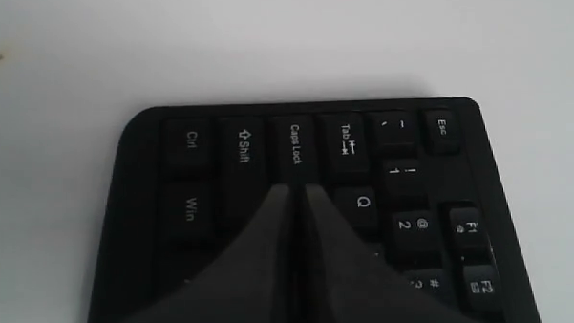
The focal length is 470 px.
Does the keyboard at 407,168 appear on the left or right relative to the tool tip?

right

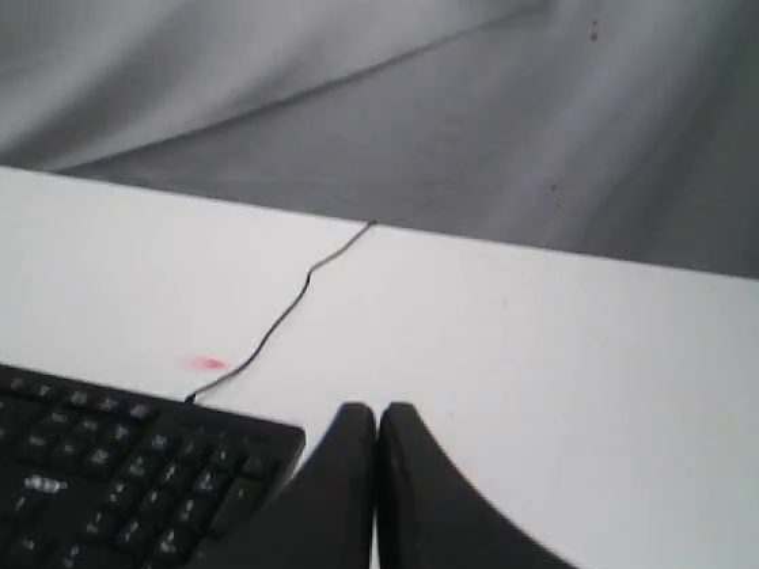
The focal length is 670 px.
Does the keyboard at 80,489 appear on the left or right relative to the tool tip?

left

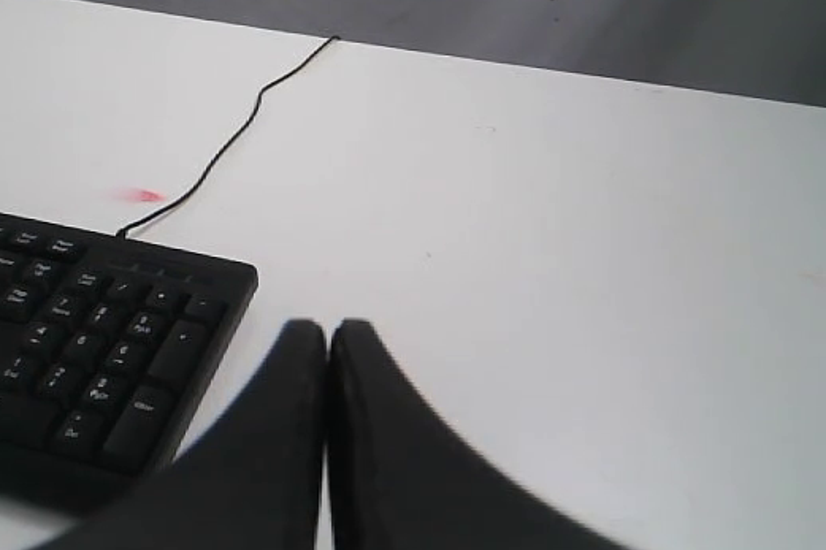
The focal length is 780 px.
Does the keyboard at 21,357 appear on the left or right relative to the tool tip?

left

